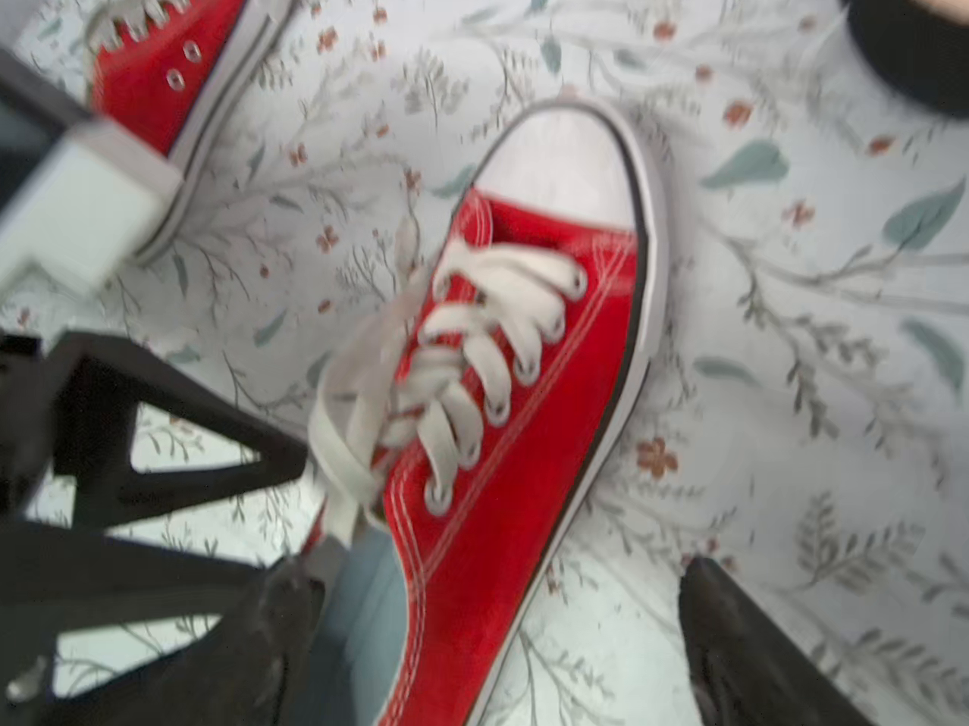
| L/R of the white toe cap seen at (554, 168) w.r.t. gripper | right |
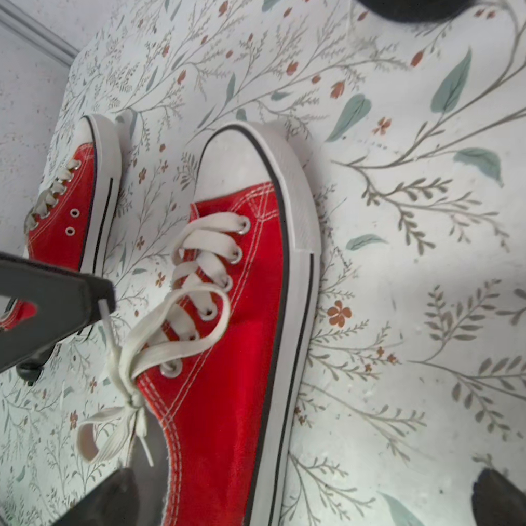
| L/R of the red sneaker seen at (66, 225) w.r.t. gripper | left |
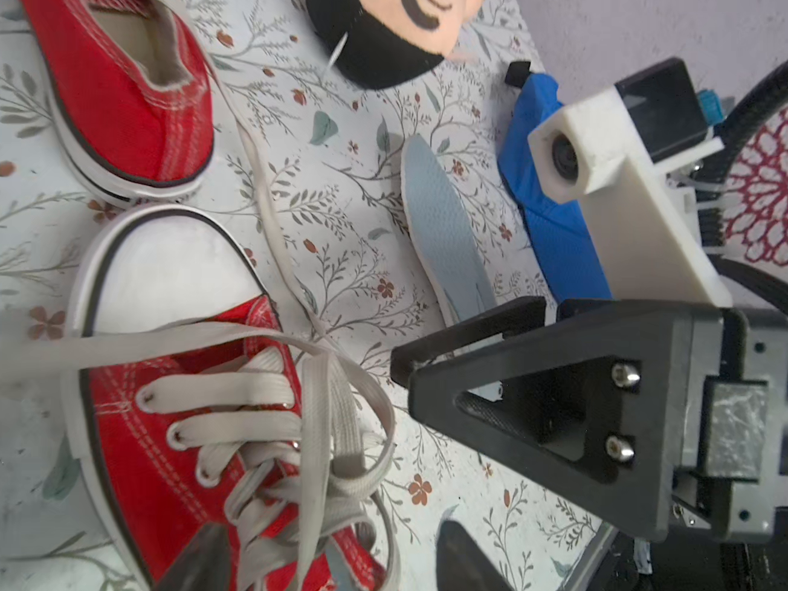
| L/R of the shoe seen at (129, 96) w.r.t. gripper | left |
